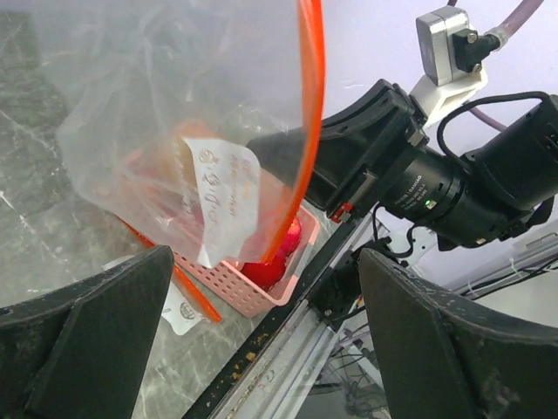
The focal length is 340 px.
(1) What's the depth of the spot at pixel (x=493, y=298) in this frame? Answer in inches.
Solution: 36.4 in
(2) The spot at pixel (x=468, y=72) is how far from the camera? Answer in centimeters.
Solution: 21.4 cm
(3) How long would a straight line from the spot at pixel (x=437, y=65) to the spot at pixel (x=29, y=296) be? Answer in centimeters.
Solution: 45.6 cm
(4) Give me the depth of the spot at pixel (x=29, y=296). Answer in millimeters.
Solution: 379 mm
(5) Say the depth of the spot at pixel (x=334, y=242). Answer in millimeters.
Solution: 754 mm
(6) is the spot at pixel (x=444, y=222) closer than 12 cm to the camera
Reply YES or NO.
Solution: NO
